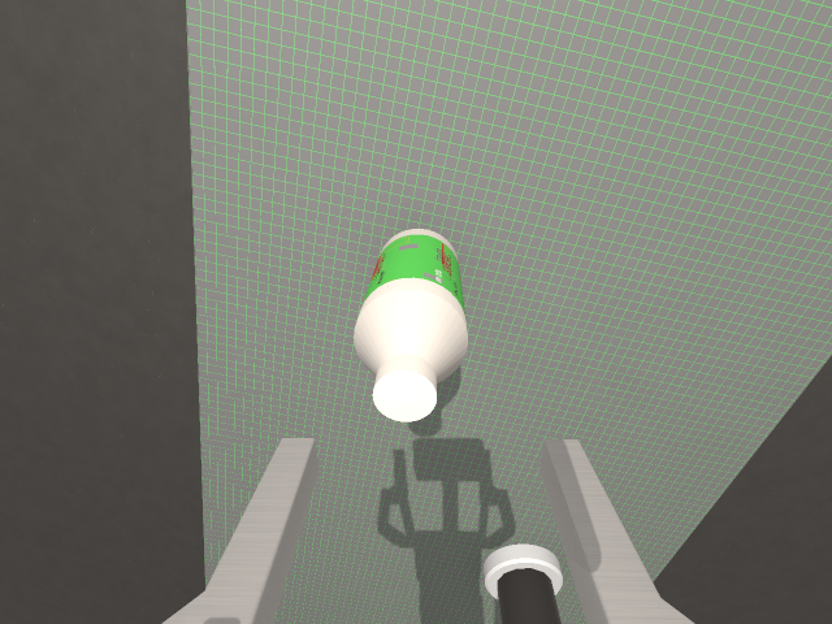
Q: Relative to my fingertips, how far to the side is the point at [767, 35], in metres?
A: Right 0.208 m
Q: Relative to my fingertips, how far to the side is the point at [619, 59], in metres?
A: Right 0.121 m
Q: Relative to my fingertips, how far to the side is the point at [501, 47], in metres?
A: Right 0.045 m
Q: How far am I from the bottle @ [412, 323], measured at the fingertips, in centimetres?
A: Around 10.1 cm
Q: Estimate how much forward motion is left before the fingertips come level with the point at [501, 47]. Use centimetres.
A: Around 22.6 cm
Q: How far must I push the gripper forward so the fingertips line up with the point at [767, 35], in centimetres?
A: Around 22.2 cm
